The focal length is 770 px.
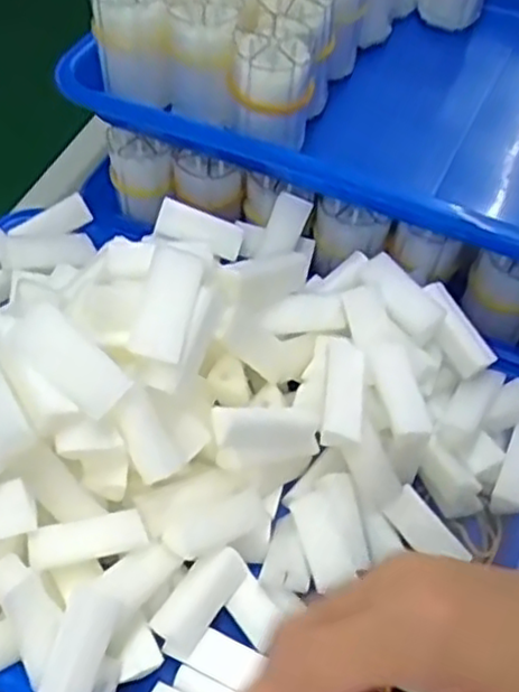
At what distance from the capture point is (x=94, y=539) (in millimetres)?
299

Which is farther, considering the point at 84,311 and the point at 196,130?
the point at 196,130

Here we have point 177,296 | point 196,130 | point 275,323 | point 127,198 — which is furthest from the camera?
point 127,198

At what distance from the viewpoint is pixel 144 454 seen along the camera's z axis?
0.302m

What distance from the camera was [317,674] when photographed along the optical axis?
0.214 m

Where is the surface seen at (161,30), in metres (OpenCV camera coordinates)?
(-0.047, -0.148, 0.392)

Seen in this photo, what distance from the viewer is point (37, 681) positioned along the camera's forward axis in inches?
10.71

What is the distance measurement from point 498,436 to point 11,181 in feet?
1.444

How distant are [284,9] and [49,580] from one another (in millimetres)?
286

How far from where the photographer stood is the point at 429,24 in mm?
502

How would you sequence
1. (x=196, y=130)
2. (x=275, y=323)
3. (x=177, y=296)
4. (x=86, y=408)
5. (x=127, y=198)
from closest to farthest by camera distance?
(x=86, y=408) → (x=177, y=296) → (x=275, y=323) → (x=196, y=130) → (x=127, y=198)

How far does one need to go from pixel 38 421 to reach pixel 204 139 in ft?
0.599

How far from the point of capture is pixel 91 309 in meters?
0.324

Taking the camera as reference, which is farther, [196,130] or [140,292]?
[196,130]

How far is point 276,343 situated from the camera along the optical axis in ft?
1.145

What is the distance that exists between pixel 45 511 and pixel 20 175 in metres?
0.394

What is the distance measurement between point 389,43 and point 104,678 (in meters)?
0.403

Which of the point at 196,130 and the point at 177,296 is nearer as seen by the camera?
the point at 177,296

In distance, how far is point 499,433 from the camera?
0.379 metres

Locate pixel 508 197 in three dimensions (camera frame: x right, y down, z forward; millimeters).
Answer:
(128, -74, 412)

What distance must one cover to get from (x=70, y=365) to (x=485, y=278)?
0.219 meters

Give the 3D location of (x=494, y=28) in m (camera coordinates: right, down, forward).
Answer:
(0.144, -0.190, 0.505)

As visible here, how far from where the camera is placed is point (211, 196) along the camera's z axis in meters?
0.432
